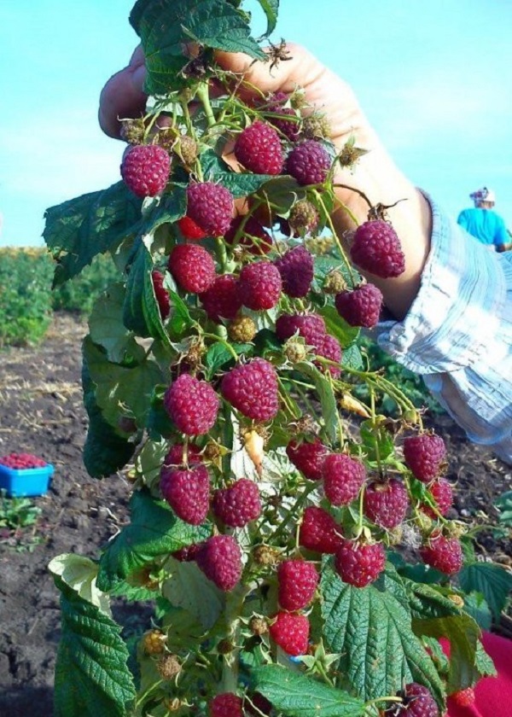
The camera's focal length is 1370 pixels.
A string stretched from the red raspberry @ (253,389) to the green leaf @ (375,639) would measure 13.9 centimeters.
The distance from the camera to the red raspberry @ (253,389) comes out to 55.2 centimeters.
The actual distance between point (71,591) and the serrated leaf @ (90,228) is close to 17.1 centimeters.
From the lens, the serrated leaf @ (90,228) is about 62.9 centimeters away.
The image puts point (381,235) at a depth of 58.3 centimeters.
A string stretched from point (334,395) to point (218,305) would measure 6.3 centimeters.
